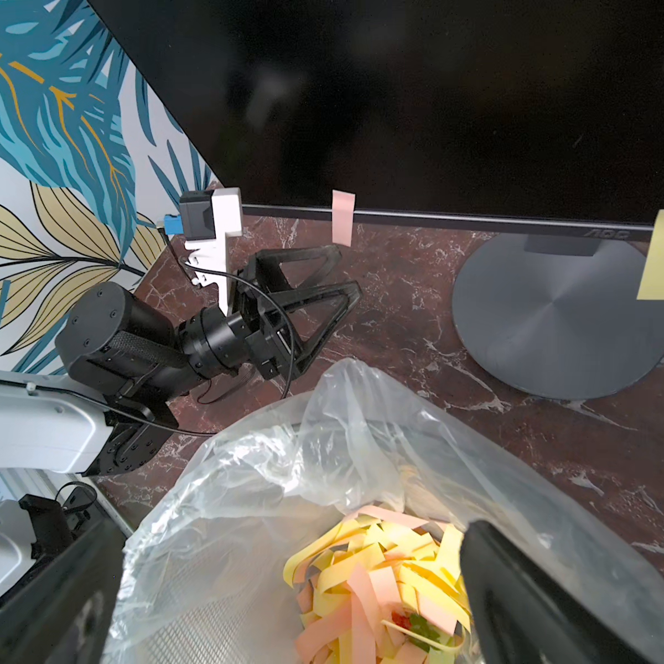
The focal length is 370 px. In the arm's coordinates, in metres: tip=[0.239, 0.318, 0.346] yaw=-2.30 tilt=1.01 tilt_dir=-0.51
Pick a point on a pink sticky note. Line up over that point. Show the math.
Pink sticky note: pixel (341, 199)
Spot straight below the gripper: (393, 548)
Gap right in the picture ~ 0.000 m
Gap up in the picture ~ 0.243 m
Picture right, in the arm's axes = (cos(yaw), sin(yaw)) = (cos(-2.30), sin(-2.30)) = (-0.666, -0.746)
Picture up, in the arm's axes = (-sin(yaw), cos(yaw)) = (0.746, -0.666)
Move = gap right * picture right + gap up * picture up = 0.000 * (-0.666, -0.746) + 0.243 * (0.746, -0.666) = (0.181, -0.162) m
Goal = tip + move = (0.239, 0.318) + (0.181, -0.162) = (0.420, 0.156) m
Distance to move = sqrt(0.181**2 + (-0.162)**2) = 0.243 m
Lined up before moving (within 0.02 m)? 0.243 >= 0.02, so no
